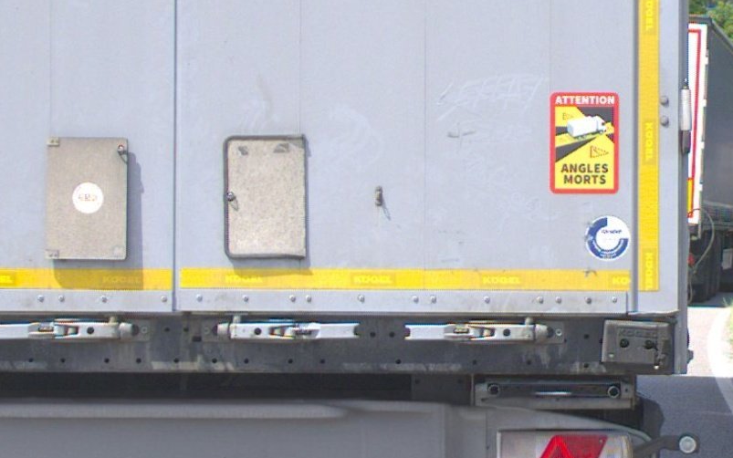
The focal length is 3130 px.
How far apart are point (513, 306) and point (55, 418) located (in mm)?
2150

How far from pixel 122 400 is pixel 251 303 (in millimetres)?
2613

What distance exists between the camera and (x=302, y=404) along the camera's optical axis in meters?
13.3

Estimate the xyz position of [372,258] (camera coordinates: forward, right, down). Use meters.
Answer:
(7.96, 0.02, 0.08)

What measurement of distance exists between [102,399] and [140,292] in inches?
93.8

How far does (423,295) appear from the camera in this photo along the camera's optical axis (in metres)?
7.72

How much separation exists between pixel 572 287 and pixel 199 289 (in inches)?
36.3

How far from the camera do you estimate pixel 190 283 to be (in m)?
7.88

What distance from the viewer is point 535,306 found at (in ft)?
25.4

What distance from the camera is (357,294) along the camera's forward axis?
7.73 metres

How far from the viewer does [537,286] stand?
7718 mm

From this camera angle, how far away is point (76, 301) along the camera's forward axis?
7764 millimetres

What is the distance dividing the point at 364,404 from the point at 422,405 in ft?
7.14

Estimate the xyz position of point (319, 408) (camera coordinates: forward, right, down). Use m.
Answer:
(13.27, -0.20, 0.76)

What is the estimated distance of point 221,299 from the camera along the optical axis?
7.72 m

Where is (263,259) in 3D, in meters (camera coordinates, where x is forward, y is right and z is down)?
(8.01, -0.26, 0.08)

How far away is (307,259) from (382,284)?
1.05 feet

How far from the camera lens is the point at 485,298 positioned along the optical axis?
7.68m
